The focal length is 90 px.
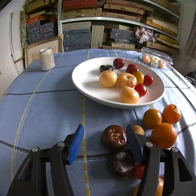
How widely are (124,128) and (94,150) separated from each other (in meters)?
0.068

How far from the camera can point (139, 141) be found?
0.076 metres

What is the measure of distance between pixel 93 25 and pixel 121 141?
1.376 m

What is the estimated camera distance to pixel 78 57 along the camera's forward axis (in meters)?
0.432

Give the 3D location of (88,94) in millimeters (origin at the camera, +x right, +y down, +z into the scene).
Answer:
(-17, -7, 165)

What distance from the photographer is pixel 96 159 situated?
0.385ft

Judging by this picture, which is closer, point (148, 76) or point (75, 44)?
point (148, 76)

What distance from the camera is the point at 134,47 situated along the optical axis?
3.762ft

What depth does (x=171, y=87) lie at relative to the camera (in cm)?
26.0

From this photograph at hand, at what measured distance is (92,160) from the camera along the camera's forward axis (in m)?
0.117

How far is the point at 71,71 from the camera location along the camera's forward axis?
31.4 cm

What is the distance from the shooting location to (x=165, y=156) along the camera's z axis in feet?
0.176

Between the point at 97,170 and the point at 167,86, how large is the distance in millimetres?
332

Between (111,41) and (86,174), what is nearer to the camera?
(86,174)

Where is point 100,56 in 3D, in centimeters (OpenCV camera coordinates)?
(0.9, -21.2, 44.0)

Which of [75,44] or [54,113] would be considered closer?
[54,113]

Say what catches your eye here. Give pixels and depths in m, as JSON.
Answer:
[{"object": "white plate", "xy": [81, 78], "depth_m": 0.243}, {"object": "dark brown fruit", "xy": [114, 136], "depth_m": 0.125}, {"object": "can", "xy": [46, 59], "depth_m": 0.301}]

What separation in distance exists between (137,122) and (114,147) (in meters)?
0.077
